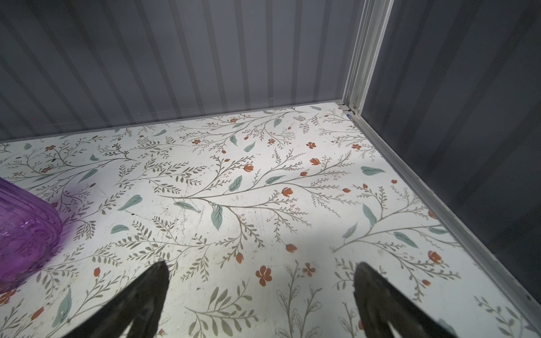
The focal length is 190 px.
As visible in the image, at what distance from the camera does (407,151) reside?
0.340 metres

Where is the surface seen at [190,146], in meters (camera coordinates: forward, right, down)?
(0.353, -0.131, -0.032)

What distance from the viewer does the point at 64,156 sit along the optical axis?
35.6cm

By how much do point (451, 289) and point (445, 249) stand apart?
1.54 inches

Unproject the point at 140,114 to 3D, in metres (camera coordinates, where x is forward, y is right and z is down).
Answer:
(0.450, -0.285, -0.112)

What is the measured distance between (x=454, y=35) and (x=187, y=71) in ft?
1.432

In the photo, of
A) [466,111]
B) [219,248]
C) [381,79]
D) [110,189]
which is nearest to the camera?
[219,248]

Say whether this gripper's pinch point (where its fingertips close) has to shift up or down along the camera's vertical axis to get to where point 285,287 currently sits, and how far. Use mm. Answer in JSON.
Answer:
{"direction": "down", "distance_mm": 61}

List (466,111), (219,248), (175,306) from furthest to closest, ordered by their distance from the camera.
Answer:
(466,111)
(219,248)
(175,306)

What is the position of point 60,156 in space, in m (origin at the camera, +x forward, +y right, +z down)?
(0.357, -0.377, -0.015)

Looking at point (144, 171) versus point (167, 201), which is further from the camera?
point (144, 171)

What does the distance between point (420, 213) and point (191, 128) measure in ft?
1.301

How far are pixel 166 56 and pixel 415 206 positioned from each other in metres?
0.481

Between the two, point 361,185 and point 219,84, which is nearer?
point 361,185

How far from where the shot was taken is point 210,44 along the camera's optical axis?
1.234 ft

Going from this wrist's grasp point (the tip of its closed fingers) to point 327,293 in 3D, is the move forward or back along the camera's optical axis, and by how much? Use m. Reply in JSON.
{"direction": "forward", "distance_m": 0.083}

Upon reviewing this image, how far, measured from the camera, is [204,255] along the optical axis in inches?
8.28

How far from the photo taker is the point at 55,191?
29.4cm

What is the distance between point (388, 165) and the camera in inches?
11.23

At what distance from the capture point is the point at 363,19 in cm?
37.2

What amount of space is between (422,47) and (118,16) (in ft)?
1.660

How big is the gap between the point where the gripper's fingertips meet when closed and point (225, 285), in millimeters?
116

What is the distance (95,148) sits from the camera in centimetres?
36.8

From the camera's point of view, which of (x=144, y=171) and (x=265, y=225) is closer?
(x=265, y=225)

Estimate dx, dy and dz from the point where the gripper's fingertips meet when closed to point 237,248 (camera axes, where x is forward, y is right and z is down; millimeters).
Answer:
(118, -25, 38)

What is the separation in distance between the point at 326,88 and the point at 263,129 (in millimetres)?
208

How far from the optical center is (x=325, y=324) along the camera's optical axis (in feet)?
0.531
